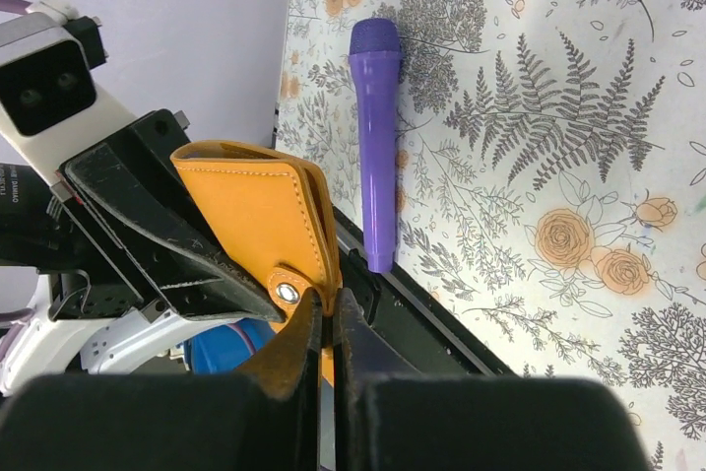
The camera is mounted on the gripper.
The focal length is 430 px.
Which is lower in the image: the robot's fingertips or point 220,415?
point 220,415
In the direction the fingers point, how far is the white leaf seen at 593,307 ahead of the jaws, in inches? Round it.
2 in
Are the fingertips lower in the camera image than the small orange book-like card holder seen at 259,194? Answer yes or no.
yes
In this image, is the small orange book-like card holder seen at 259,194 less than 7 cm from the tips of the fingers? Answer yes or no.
yes
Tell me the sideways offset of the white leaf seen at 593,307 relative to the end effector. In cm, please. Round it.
right by 17 cm
